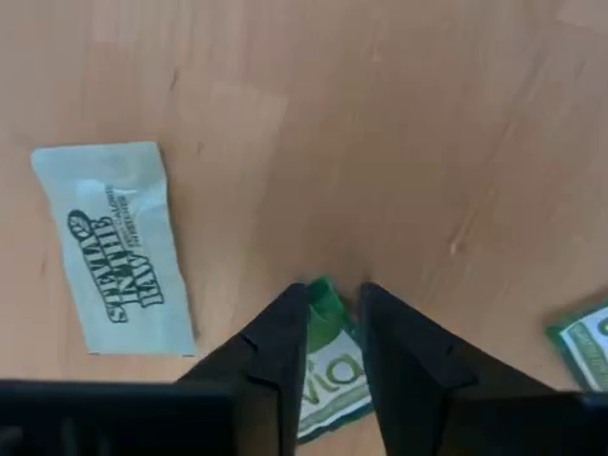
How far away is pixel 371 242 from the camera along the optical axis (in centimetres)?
10.6

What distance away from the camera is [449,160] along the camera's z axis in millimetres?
98

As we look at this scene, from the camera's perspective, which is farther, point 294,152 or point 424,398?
point 294,152

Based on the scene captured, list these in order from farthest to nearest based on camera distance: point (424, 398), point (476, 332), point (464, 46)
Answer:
point (476, 332), point (464, 46), point (424, 398)

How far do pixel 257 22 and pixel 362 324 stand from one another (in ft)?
0.244

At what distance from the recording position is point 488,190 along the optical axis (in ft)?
0.328

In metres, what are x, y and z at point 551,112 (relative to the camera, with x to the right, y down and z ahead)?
(0.055, -0.026, 0.093)

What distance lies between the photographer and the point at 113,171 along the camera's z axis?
0.104 m

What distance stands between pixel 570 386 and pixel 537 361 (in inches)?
0.52

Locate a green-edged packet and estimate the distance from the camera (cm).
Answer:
[326,373], 12.0 cm

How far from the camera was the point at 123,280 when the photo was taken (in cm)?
11.4

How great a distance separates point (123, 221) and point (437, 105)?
84mm

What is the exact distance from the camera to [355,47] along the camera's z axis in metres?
0.091

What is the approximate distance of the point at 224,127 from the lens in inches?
3.88

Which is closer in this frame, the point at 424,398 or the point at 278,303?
the point at 424,398

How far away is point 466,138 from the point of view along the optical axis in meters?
0.096

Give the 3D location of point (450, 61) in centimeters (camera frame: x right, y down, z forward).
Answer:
(3.2, -3.6, 9.1)

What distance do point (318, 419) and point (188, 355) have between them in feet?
0.147
